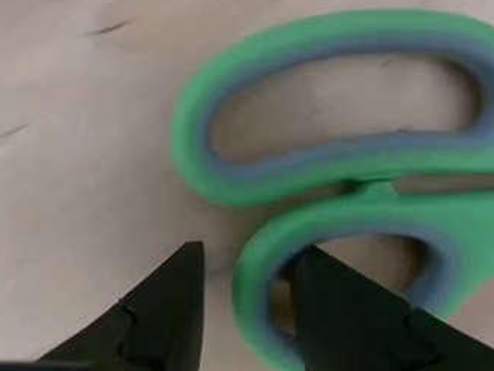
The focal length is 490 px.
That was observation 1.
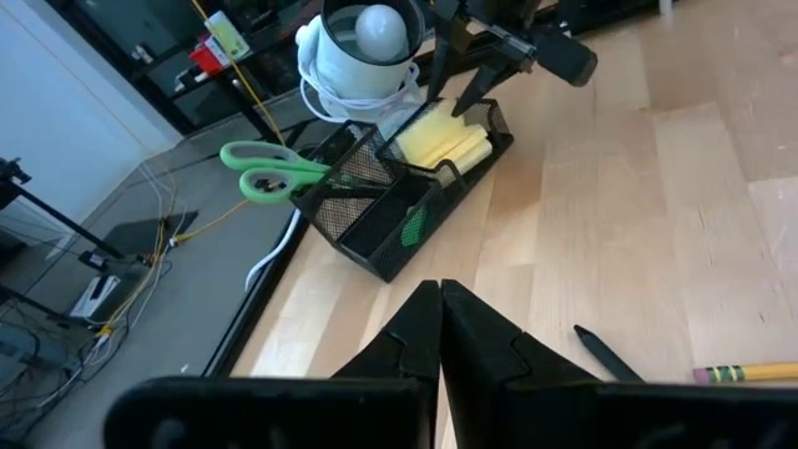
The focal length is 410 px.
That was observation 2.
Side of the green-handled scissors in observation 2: left.
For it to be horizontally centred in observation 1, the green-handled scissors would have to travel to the left.
